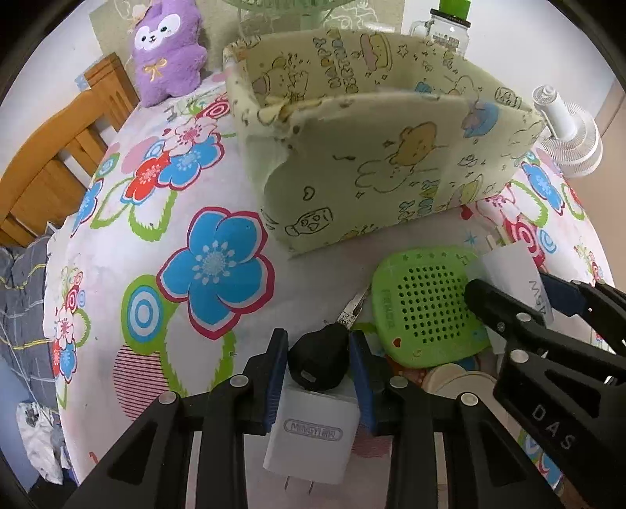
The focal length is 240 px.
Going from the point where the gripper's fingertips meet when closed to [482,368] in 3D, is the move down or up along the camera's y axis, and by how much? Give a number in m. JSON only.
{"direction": "down", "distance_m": 0.027}

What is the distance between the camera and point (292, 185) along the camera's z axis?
0.083 meters

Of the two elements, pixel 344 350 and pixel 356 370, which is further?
pixel 344 350

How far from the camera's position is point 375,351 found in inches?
5.01

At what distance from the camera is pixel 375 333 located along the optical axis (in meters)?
0.131

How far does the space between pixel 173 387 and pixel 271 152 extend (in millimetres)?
143

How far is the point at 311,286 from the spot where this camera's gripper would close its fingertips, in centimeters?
3.0

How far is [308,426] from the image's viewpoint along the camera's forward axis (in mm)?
93

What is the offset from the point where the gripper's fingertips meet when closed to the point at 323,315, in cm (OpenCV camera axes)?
(0.4, -1.1, 0.6)

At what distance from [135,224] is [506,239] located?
321mm

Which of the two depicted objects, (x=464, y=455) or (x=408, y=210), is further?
(x=408, y=210)

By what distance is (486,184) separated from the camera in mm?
132

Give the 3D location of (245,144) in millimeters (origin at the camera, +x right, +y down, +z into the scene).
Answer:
(-23, -42, 69)

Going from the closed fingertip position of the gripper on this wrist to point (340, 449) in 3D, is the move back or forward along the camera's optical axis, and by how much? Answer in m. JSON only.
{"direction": "back", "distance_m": 0.042}

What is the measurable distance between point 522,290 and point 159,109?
0.478 metres

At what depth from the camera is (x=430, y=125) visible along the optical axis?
0.071 m

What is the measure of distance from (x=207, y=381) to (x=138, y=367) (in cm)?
5.9

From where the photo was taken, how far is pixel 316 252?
0.494ft

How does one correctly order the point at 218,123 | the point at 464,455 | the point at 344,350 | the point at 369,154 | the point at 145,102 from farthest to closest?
the point at 145,102 > the point at 218,123 > the point at 344,350 > the point at 369,154 > the point at 464,455

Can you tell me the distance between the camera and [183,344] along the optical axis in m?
0.130

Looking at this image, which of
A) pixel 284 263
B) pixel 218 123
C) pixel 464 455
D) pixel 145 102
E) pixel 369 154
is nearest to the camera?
pixel 464 455

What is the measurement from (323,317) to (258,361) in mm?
54

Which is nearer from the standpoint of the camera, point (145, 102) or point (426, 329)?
point (426, 329)

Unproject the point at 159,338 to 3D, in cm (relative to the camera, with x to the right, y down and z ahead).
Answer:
(-10.4, 4.3, 13.1)

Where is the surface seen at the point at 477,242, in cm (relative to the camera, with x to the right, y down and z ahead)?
(12.3, -2.4, 15.2)

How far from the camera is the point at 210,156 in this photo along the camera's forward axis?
19.1cm

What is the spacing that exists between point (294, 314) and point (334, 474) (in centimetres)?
9.1
